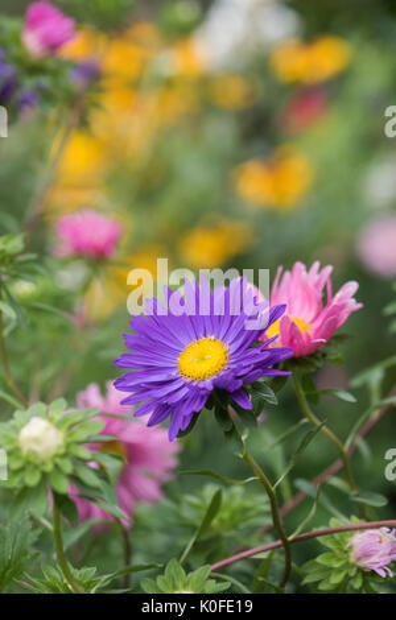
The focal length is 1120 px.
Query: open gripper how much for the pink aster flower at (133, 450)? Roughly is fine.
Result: 3 inches
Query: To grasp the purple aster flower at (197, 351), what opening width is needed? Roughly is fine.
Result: 3 inches
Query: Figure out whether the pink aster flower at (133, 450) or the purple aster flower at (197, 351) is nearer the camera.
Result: the purple aster flower
